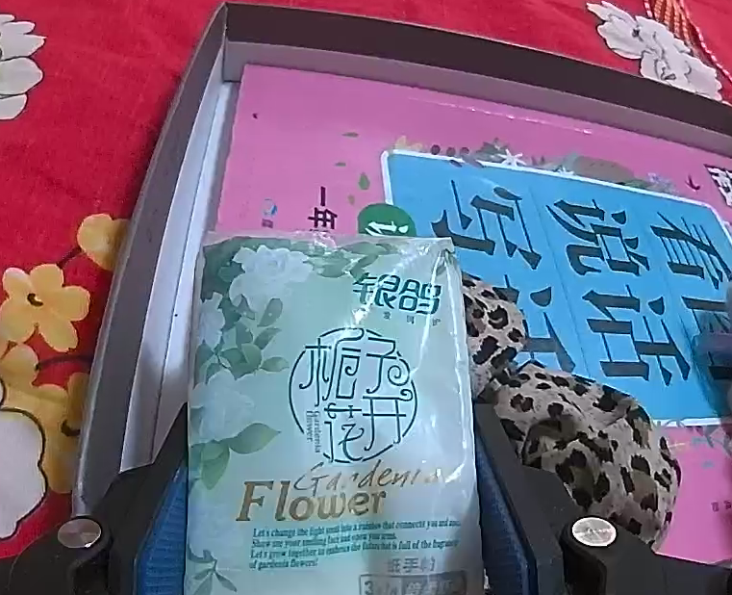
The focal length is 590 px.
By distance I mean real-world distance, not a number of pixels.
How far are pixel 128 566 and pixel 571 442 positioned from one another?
88mm

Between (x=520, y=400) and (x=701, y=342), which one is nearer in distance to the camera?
(x=520, y=400)

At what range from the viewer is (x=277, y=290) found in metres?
0.11

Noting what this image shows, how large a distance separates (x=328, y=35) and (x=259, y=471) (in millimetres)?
197

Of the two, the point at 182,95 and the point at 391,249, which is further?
the point at 182,95

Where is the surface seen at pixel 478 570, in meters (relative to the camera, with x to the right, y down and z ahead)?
(0.019, 0.046, 0.092)

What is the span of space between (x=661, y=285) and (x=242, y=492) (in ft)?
0.60

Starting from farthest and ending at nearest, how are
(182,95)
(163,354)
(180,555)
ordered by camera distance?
(182,95) → (163,354) → (180,555)

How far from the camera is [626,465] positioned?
4.40 inches

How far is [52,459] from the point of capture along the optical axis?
126 mm

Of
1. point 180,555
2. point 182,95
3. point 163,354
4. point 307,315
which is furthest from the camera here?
point 182,95

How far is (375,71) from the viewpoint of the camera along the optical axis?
0.25 meters

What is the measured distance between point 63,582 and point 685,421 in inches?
7.13

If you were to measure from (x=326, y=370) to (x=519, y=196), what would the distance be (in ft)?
0.48

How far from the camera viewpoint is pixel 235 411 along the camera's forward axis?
100mm

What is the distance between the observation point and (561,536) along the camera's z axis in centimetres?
7.7

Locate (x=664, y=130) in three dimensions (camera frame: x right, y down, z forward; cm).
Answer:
(15.9, -8.6, 27.8)

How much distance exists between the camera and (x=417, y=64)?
0.25 meters

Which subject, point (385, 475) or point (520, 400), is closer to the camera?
point (385, 475)

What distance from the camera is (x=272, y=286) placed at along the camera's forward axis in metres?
0.11

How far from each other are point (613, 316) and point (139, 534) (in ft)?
0.56

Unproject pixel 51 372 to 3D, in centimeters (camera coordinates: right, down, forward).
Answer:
(-8.0, 2.0, 13.6)

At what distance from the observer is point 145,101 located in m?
0.20
